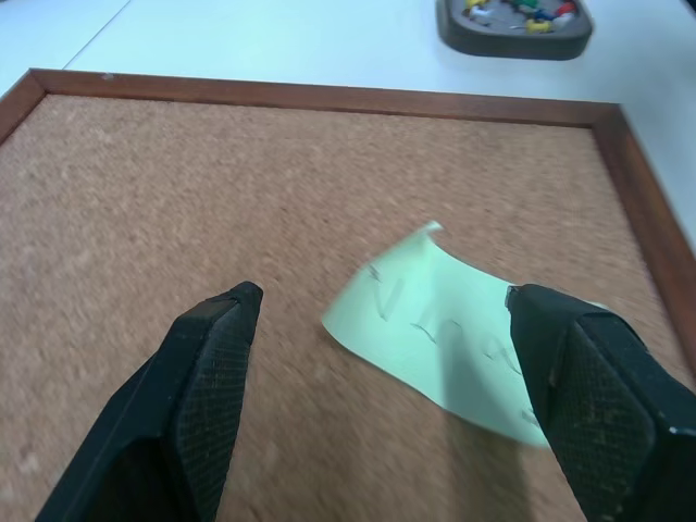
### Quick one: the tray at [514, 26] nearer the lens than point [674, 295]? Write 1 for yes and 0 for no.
0

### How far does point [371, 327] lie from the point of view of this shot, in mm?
I'd estimate 132 millimetres.

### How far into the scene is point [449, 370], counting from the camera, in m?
Somewhere near 0.124 metres.

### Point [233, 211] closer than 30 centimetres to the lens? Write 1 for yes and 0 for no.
1

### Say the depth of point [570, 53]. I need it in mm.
The camera is 251 millimetres from point [570, 53].

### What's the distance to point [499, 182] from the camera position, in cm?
17.4 centimetres from the camera.

